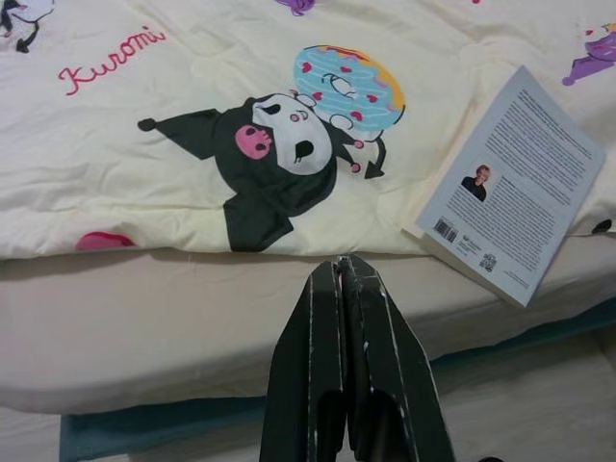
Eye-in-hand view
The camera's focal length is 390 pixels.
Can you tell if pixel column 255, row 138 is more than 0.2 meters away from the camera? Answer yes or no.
yes
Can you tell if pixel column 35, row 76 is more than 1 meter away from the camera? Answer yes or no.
no
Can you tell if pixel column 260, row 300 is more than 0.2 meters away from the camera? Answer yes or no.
yes
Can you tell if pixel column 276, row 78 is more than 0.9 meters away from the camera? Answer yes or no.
no
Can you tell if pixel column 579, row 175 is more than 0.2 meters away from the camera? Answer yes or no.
yes
